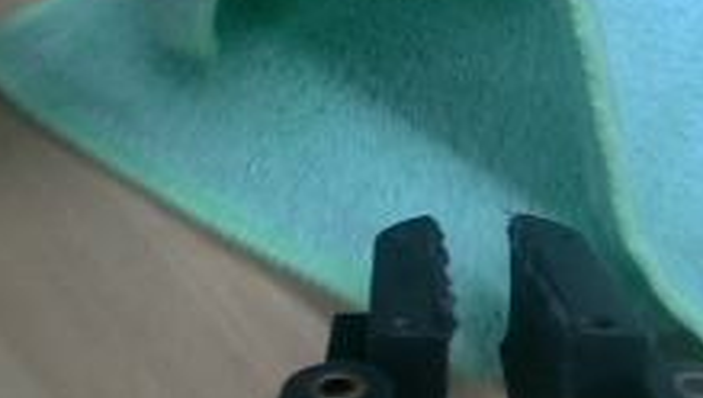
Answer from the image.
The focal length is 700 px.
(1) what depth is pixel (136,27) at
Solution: 19.2 cm
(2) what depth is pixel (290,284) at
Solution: 14.5 cm
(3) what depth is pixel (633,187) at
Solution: 13.7 cm
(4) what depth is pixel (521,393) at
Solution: 8.8 cm
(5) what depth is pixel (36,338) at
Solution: 14.7 cm
